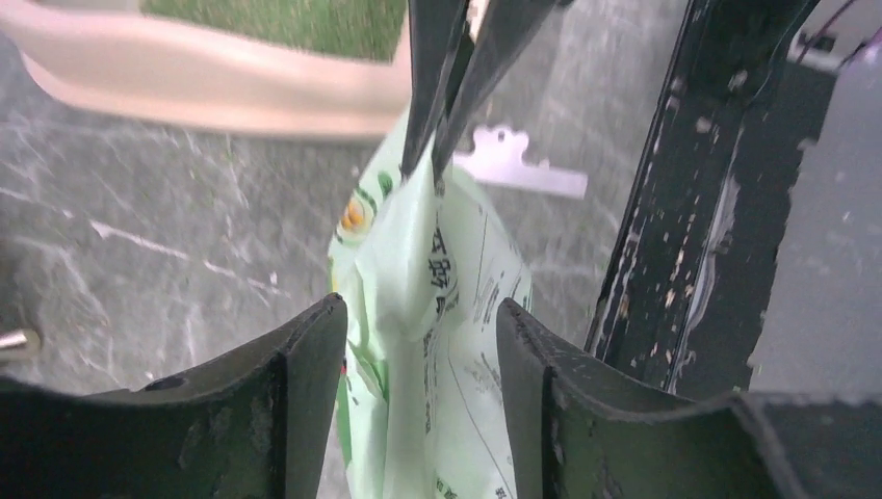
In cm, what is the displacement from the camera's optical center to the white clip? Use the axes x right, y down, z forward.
(4.3, -7.4, 37.6)
